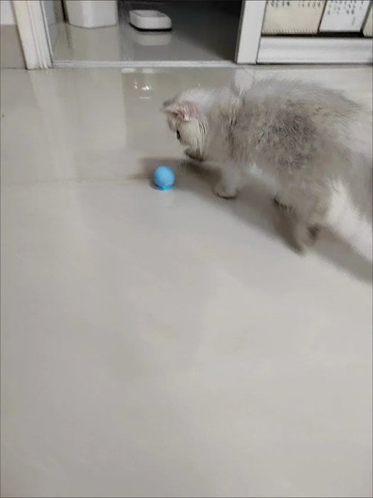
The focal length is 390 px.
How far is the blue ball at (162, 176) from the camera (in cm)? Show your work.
Opposite edges: (164, 165), (164, 190)
Actual size ≈ 7.5 cm
Size in pixels = 190 - 165 = 25 px
Distance from the camera = focal length × actual size / size in pixels = 390 × 7.5 / 25 = 117.0 cm
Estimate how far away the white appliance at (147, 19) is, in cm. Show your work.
Opposite edges: (129, 20), (171, 20)
Actual size ≈ 24.0 cm
Size in pixels = 171 - 129 = 42 px
Distance from the camera = focal length × actual size / size in pixels = 390 × 24.0 / 42 = 222.9 cm
